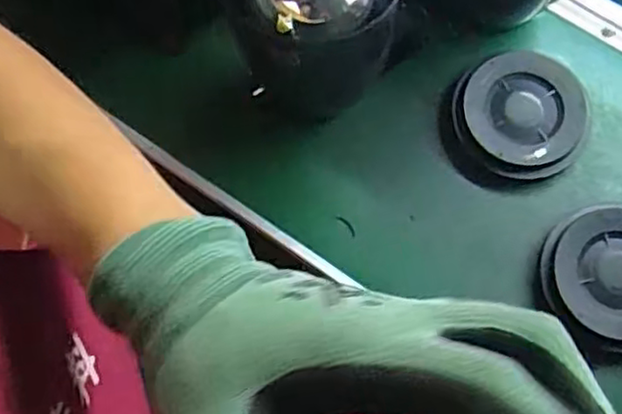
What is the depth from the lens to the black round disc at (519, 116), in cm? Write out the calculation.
Opposite edges: (450, 115), (589, 115)
Real size across the view ≈ 12.5 cm
Apparent size = 589 − 450 = 139 px
Focal length ≈ 690 px
Distance = focal length × real size / apparent size = 690 × 12.5 / 139 = 62.1 cm
